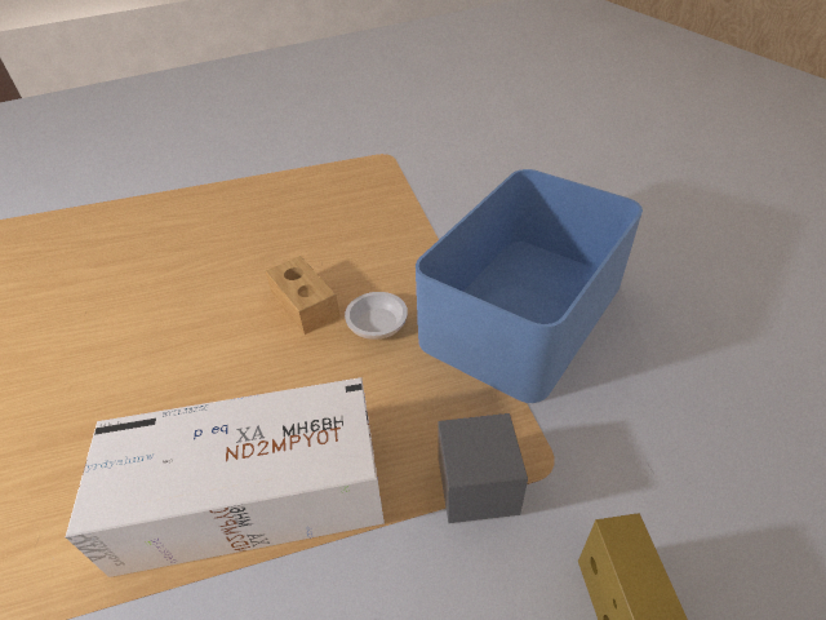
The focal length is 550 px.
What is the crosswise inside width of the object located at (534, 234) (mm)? Approx. 105 mm.
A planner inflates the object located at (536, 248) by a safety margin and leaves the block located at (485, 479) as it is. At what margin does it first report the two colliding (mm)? Approx. 43 mm.
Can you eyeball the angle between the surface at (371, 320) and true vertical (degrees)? Approx. 90°.
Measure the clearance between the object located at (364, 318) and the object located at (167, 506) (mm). Approx. 74 mm.
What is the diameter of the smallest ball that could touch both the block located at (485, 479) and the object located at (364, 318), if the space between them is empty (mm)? Approx. 108 mm.
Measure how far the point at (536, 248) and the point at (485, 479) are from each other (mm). Approx. 267 mm.
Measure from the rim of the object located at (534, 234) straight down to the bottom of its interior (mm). Approx. 74 mm.
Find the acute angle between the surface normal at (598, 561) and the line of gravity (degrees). Approx. 87°.
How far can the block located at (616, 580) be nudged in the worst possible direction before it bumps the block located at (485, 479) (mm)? Approx. 39 mm.
